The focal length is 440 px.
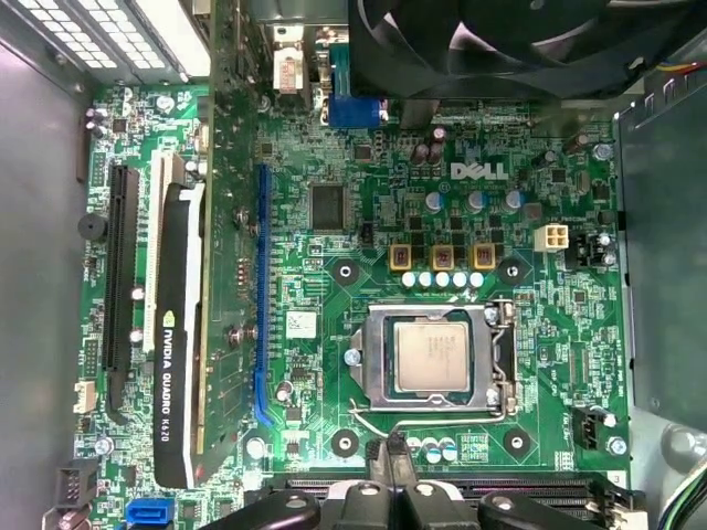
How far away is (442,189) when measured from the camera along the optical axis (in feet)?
0.652

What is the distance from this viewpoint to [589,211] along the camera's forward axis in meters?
0.199

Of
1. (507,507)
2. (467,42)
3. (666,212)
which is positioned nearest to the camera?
(507,507)

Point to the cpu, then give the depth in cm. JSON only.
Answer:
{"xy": [433, 357], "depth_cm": 18.8}

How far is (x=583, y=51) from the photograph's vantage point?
0.137 m

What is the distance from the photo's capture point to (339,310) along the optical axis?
0.194 meters

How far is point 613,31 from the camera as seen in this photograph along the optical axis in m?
0.129

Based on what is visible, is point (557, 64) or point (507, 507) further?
point (557, 64)

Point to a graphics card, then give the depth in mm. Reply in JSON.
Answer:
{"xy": [181, 330], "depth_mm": 124}

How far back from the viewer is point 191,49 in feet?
0.580

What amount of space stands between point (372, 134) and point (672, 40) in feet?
0.371

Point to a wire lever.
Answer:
[371, 424]

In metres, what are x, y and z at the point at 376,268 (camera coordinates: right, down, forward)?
(0.010, -0.001, 0.196)

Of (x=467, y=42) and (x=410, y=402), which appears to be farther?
(x=410, y=402)

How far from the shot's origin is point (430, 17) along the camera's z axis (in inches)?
4.86

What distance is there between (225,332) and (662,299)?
177mm

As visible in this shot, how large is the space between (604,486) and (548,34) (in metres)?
0.171

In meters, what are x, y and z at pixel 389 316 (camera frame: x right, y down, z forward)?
(0.015, 0.020, 0.191)

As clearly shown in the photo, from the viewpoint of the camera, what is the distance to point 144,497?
0.604 feet

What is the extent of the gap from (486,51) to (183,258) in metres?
0.118
